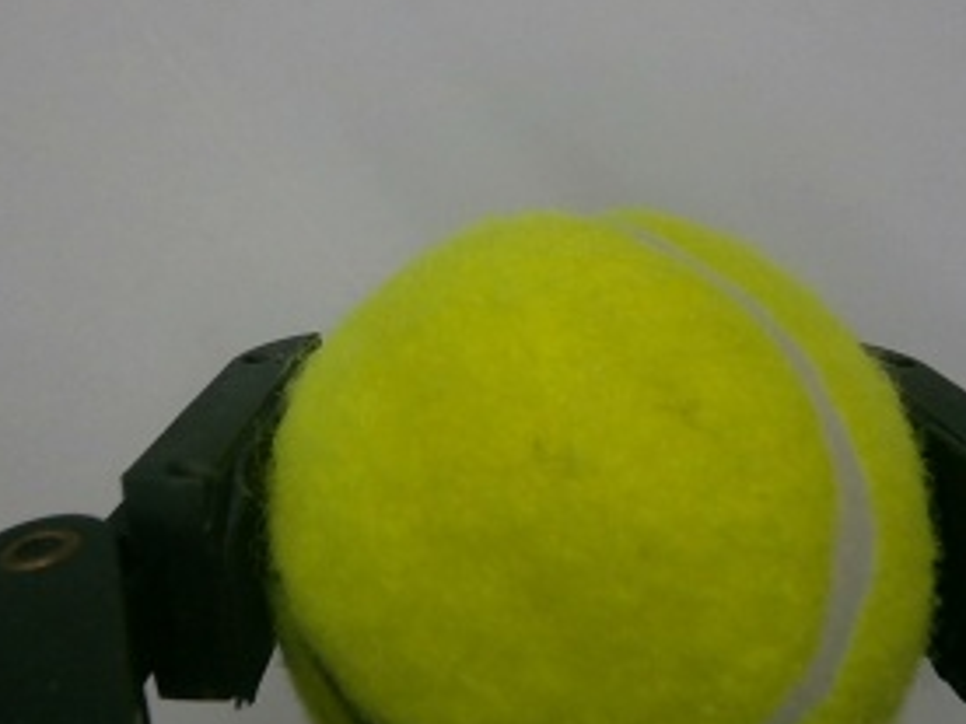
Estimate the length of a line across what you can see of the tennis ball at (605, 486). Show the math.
Actual size: about 6.1 cm
Opposite edges: (271, 486), (922, 486)
Apparent size = 922 - 271 = 651 px
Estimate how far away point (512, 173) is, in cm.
14.6
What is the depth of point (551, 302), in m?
0.07
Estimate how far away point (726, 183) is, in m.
0.14
